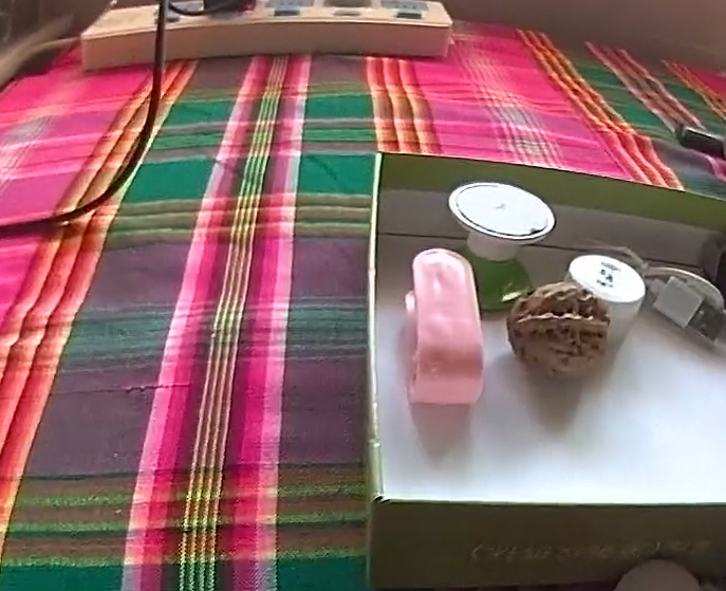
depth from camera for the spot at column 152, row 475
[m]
0.16 m.
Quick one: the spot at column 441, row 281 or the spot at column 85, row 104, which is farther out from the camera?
The spot at column 85, row 104.
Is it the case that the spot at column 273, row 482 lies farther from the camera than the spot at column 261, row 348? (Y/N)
N.
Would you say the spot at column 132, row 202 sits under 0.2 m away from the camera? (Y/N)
N.
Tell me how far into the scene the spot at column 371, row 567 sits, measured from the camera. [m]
0.13 m.
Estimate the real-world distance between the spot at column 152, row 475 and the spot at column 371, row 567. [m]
0.07 m.
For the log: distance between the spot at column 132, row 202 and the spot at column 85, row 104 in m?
0.15 m.
